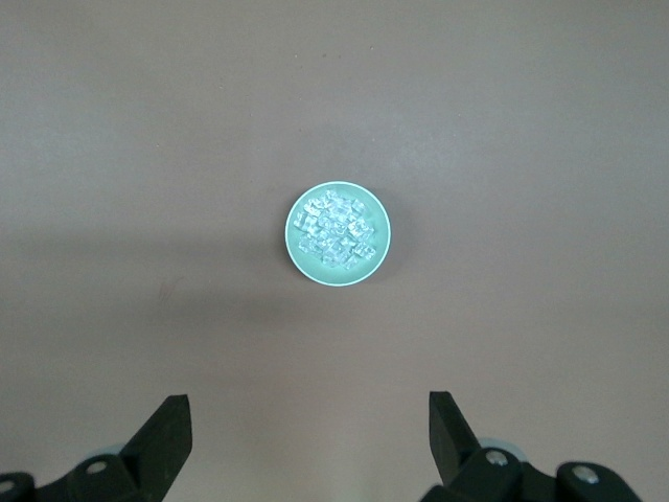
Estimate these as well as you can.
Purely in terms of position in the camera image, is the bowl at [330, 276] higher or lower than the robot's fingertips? higher
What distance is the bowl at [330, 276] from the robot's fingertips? approximately 0.38 metres
